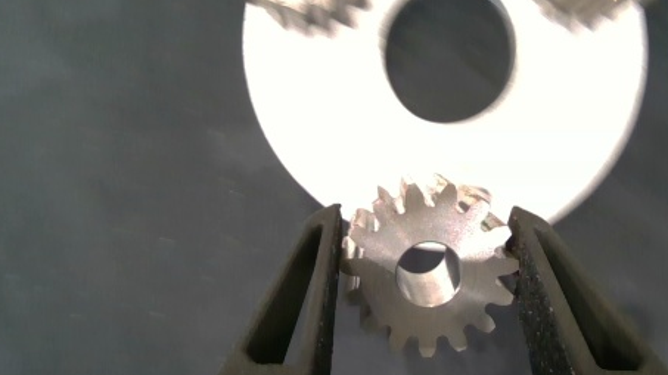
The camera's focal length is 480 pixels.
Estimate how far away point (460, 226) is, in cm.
10.7
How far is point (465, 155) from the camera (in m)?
0.170
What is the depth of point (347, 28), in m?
0.163
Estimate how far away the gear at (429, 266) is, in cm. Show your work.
True span: about 3.7 cm
Edge pixels: (410, 183), (447, 338)
Span in the image = sqrt((447 - 410)^2 + (338 - 183)^2) = 159 px
Distance = focal length * true span / span in the image = 480 * 3.7 / 159 = 11.2 cm
